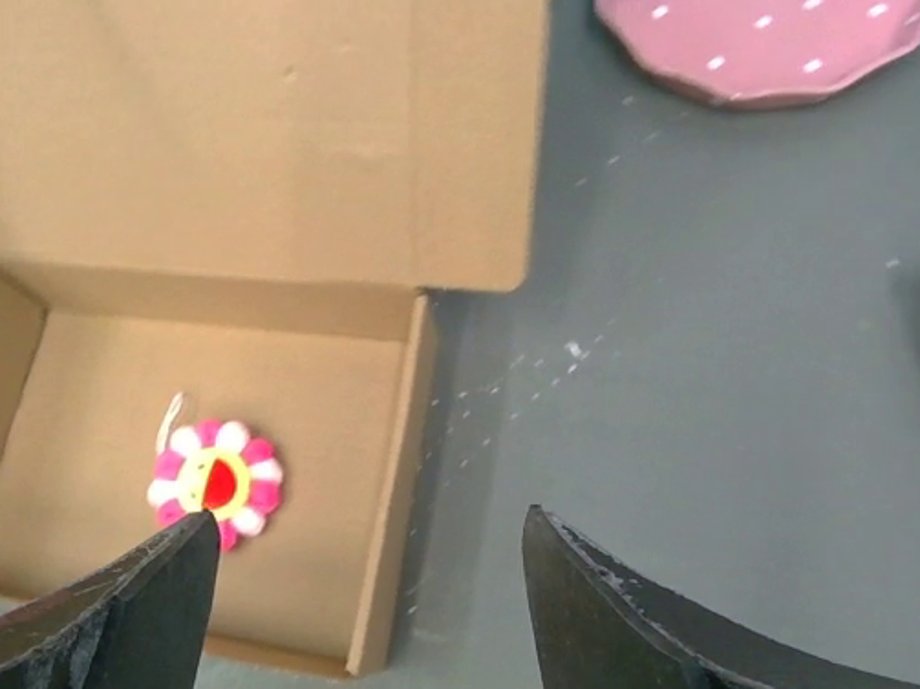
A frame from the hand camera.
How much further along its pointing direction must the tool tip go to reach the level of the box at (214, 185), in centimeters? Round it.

Around 23 cm forward.

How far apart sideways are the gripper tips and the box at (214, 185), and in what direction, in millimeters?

Roughly 78 mm to the left.

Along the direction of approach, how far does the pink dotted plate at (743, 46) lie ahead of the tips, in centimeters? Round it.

Estimated 35 cm.

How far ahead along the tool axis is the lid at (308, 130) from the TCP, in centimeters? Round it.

Estimated 22 cm.

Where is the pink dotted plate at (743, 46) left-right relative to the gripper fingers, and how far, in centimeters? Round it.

I'd say 21 cm to the right.

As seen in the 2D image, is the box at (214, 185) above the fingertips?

Yes.

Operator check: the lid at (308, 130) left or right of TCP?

For the lid at (308, 130), it's left.

